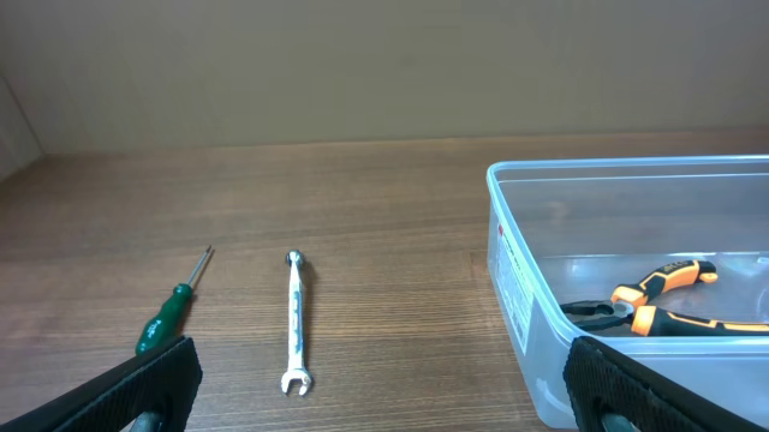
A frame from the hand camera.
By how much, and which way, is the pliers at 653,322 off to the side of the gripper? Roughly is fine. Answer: Right: 19 centimeters
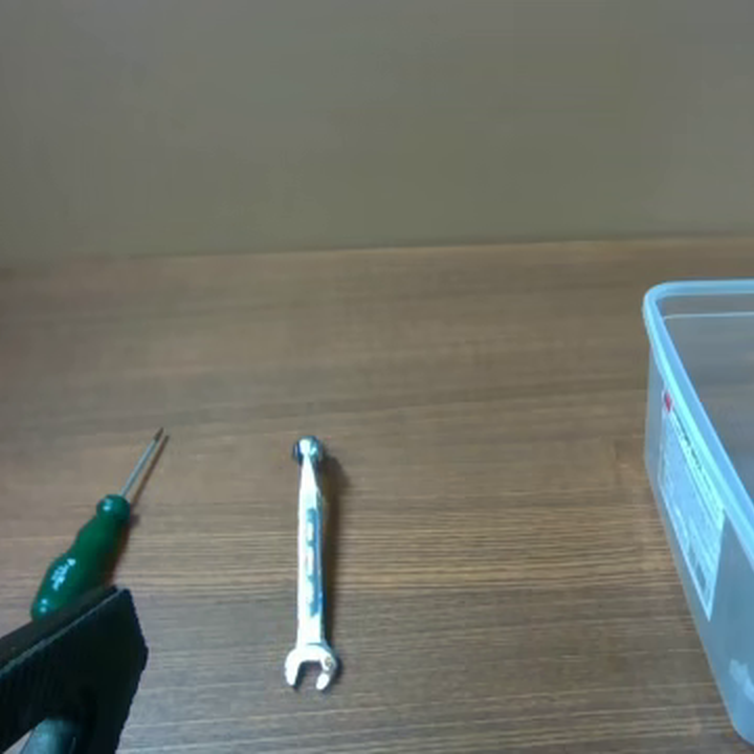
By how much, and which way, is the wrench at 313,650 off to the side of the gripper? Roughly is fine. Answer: Left: 6 centimeters
